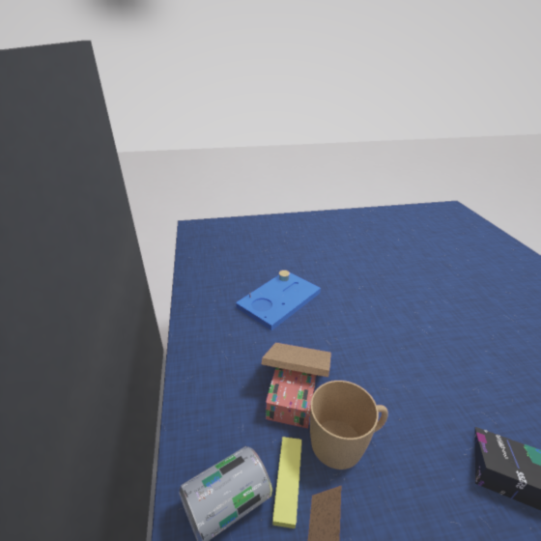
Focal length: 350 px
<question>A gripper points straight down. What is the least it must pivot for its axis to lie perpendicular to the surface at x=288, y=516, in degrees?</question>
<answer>0</answer>
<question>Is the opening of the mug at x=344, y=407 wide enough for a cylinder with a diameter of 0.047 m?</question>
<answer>Yes</answer>
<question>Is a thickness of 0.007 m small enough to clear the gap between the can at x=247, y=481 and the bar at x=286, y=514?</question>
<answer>Yes</answer>
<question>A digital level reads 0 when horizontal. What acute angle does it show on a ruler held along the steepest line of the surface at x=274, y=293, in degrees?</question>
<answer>0</answer>
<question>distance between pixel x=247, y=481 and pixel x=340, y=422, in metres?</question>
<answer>0.210</answer>
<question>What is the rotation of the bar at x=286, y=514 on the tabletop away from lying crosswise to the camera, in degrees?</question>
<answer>82</answer>
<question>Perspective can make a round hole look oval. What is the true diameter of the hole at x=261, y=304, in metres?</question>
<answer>0.051</answer>
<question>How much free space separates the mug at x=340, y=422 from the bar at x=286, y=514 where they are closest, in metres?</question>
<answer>0.015</answer>
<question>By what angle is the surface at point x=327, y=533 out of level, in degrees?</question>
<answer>52</answer>
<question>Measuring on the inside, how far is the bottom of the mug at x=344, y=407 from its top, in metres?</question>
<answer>0.095</answer>
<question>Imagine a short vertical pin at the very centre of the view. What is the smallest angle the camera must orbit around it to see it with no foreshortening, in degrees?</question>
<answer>34</answer>
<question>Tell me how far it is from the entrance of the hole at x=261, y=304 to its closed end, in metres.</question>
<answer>0.005</answer>
